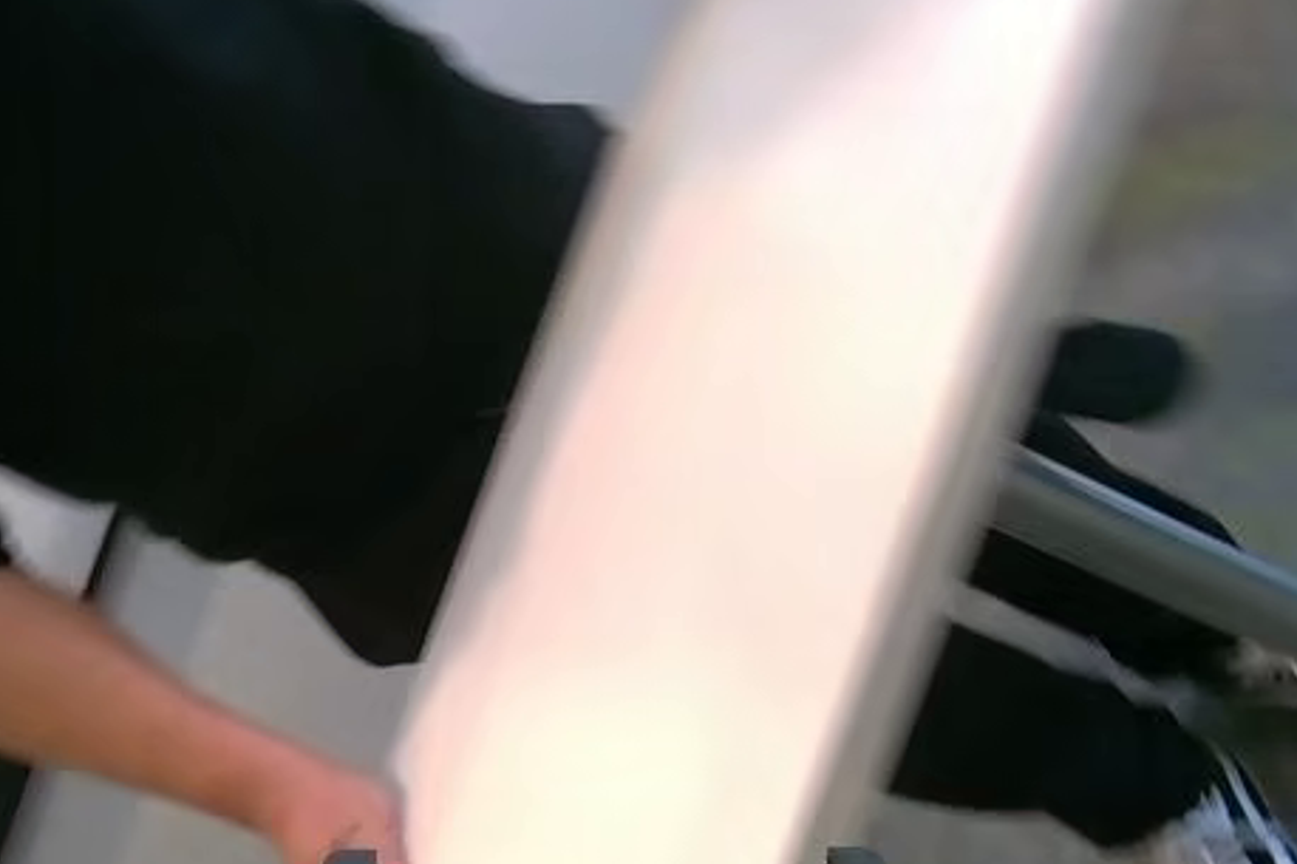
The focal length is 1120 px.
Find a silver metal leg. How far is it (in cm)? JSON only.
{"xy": [1069, 516], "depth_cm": 36.5}
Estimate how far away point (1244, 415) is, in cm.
112.0
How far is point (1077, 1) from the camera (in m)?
0.254
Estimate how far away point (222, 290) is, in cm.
58.5
